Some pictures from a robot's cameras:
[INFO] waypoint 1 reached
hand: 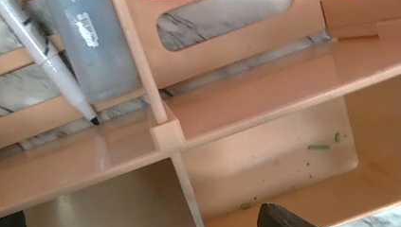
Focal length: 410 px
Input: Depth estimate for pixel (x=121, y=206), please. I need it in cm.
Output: 18.4 centimeters.
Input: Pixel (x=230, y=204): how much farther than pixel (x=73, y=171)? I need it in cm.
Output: 7.6 centimeters.
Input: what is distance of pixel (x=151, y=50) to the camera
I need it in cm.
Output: 17.9 centimeters.
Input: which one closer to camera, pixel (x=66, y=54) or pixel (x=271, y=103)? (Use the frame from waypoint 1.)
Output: Pixel (x=271, y=103).
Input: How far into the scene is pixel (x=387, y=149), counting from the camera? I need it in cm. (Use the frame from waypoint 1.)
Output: 17.6 centimeters.
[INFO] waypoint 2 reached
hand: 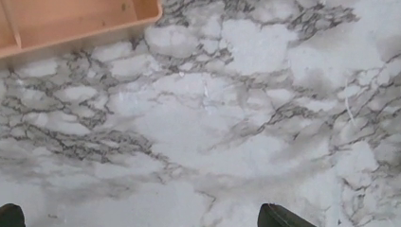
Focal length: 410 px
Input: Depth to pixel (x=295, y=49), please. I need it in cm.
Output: 33.4 centimeters.
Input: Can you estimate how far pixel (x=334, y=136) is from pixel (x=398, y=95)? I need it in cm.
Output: 7.8 centimeters.
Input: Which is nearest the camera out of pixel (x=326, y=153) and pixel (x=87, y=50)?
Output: Pixel (x=87, y=50).
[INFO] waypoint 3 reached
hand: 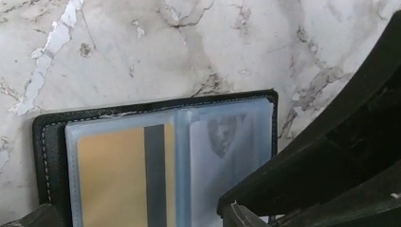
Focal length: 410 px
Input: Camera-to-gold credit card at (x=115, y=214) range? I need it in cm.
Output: 17.7 centimeters.
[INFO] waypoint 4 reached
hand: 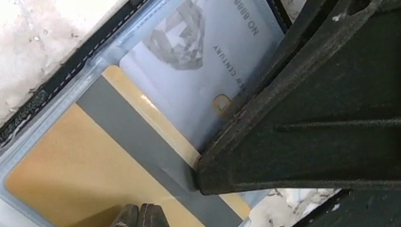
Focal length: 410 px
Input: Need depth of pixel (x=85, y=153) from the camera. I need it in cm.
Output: 13.7 centimeters.
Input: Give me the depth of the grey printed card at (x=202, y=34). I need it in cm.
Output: 16.5 centimeters.
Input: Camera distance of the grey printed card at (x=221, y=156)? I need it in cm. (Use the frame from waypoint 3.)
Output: 22.4 centimeters.
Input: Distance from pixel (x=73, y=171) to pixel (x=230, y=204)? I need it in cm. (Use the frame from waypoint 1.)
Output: 9.6 centimeters.
